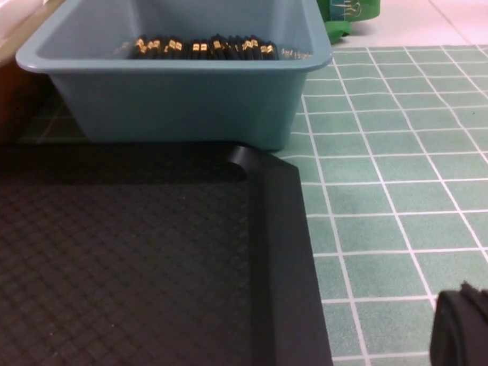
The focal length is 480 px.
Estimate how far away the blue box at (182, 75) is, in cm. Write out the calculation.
Physical span: about 18.4 cm
Edges: (49, 75), (306, 75)
Span in pixels = 306 - 49 = 257 px
Depth = focal length * physical span / span in pixels = 480 * 18.4 / 257 = 34.4 cm
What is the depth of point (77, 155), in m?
0.392
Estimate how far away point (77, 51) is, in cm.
43.3
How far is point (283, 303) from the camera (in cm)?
25.4
